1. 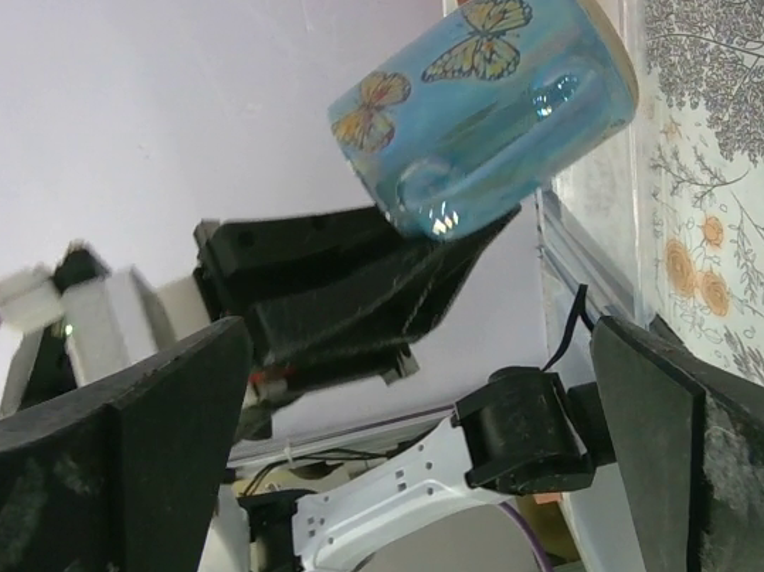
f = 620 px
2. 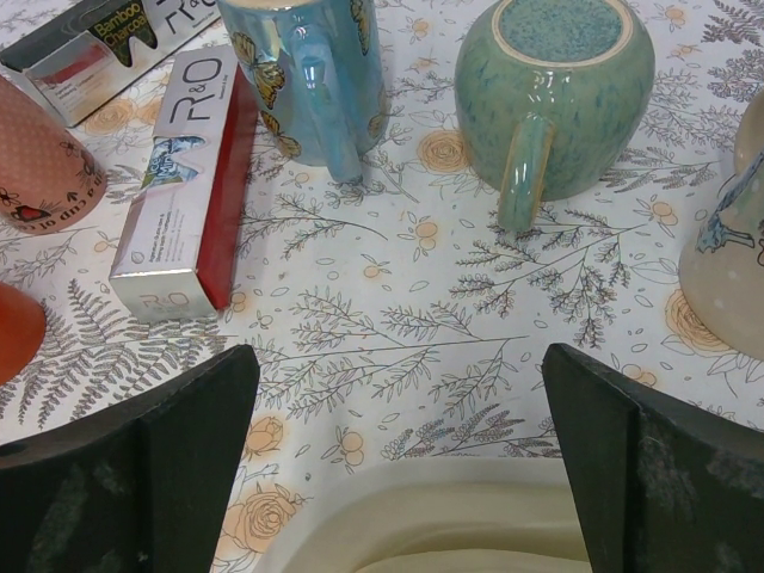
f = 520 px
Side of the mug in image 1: right.
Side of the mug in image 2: left.
